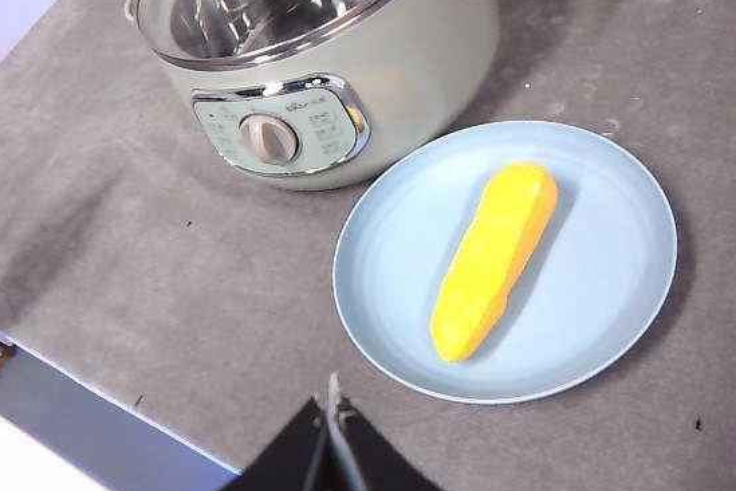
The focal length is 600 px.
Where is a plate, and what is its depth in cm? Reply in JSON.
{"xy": [614, 310], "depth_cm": 34.0}
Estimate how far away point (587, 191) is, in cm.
38.5
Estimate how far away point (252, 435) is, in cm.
38.6
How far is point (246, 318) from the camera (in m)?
0.438
